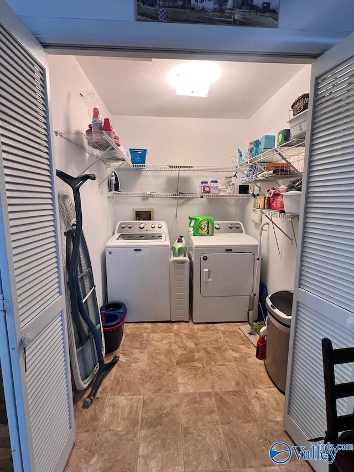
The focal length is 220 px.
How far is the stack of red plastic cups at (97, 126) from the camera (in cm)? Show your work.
Endpoints: (97, 107), (97, 142)
True size ≈ 25.4 cm
Size in pixels = 142 − 107 = 35 px
Distance from the camera = focal length × true size / size in pixels = 220 × 25.4 / 35 = 159.7 cm
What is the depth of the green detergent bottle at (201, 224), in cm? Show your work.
Endpoints: (188, 226), (214, 226)
True size ≈ 32.2 cm
Size in pixels = 214 − 188 = 26 px
Distance from the camera = focal length × true size / size in pixels = 220 × 32.2 / 26 = 272.5 cm
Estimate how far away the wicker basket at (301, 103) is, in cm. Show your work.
Endpoints: (308, 93), (293, 116)
True size ≈ 17.4 cm
Size in pixels = √((308 − 293)² + (116 − 93)²) = 27 px
Distance from the camera = focal length × true size / size in pixels = 220 × 17.4 / 27 = 141.8 cm
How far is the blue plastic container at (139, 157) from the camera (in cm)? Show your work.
Endpoints: (129, 152), (147, 152)
True size ≈ 22.3 cm
Size in pixels = 147 − 129 = 18 px
Distance from the camera = focal length × true size / size in pixels = 220 × 22.3 / 18 = 272.6 cm
